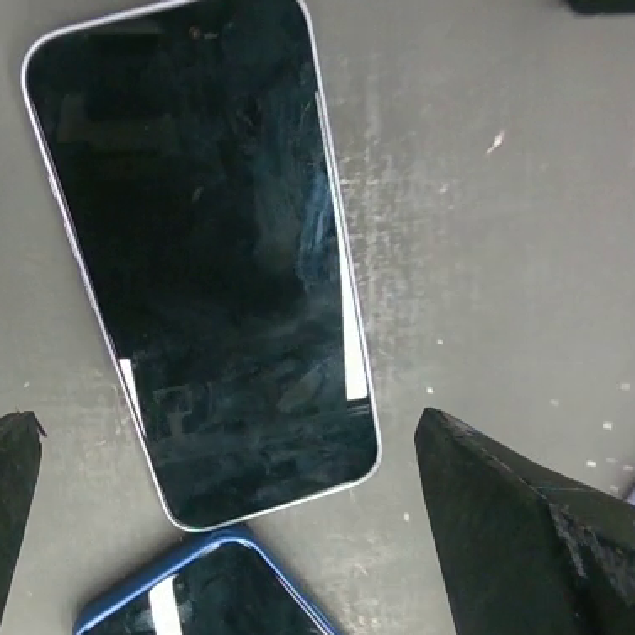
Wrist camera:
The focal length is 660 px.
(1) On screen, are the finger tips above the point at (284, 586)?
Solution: yes
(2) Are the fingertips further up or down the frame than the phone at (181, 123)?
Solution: down
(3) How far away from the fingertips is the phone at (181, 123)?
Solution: 7.8 centimetres
